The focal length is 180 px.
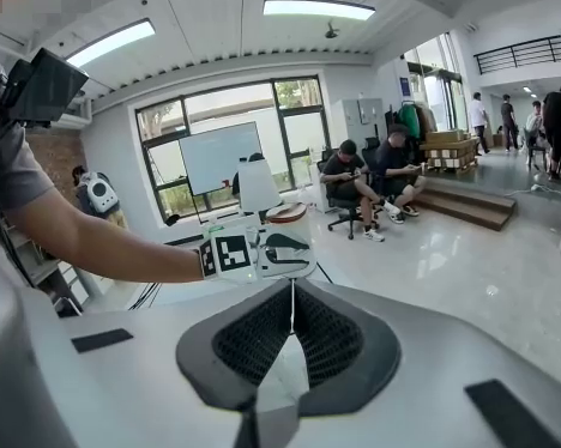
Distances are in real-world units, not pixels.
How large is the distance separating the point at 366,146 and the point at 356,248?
1.534m

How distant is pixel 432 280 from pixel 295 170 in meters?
2.900

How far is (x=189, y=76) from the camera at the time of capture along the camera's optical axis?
2150 mm

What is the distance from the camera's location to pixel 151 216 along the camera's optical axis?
2963 mm

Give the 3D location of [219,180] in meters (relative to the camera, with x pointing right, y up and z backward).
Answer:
(-0.930, 0.647, -2.645)

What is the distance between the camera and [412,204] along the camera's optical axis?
8.147 ft

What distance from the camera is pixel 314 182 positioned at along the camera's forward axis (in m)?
3.038

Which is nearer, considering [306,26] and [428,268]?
[428,268]

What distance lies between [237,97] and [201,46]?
115.4 centimetres

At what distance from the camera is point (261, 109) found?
291.9cm

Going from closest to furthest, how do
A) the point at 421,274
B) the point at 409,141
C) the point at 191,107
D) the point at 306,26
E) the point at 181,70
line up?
the point at 421,274 < the point at 306,26 < the point at 181,70 < the point at 191,107 < the point at 409,141

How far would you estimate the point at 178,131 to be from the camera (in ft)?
9.030

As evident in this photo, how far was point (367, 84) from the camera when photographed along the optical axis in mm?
2802

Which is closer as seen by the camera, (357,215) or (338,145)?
(357,215)

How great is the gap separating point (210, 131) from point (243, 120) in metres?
0.854

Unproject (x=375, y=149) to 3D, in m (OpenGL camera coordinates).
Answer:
(1.431, 1.084, -2.345)

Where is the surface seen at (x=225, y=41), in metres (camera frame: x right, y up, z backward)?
(-0.804, 2.456, -1.685)

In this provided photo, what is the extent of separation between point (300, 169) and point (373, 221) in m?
1.901

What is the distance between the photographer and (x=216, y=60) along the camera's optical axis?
2.127 meters

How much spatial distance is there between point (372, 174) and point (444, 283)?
1.562 metres

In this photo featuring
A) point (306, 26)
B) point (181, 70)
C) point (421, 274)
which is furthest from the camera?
point (181, 70)

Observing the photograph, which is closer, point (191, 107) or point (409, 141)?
point (191, 107)

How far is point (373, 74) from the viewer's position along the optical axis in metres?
2.740
